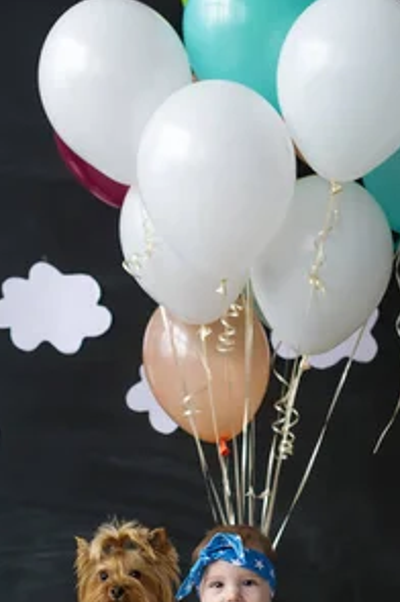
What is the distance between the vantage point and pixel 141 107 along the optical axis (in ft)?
7.52

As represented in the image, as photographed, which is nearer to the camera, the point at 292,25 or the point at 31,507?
the point at 292,25

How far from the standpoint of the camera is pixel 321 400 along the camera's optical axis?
319 centimetres

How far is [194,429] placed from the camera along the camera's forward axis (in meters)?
2.58

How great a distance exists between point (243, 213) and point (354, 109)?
0.76 feet

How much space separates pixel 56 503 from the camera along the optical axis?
317cm

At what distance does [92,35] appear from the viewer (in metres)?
2.29

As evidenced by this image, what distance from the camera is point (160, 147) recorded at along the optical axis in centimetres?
214

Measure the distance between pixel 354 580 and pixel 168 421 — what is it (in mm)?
563

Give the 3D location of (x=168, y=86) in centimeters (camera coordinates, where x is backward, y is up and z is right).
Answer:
(-232, 35, -5)

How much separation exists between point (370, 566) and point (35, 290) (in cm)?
100

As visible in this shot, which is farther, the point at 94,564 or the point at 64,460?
the point at 64,460

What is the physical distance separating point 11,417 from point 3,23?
918mm

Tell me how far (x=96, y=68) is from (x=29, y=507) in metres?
1.26

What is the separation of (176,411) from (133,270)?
32 cm

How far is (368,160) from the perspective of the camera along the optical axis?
2.21 metres

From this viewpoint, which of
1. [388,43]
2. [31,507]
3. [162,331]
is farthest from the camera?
[31,507]

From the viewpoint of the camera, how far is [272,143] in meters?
2.14

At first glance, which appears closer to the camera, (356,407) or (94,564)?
(94,564)

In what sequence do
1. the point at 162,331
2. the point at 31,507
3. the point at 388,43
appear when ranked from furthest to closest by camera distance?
the point at 31,507 → the point at 162,331 → the point at 388,43

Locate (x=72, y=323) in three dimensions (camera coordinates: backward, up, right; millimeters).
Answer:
(-3214, -52, -295)

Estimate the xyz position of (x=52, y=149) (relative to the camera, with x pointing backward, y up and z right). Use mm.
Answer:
(-3264, 351, -345)

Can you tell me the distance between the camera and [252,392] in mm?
2531
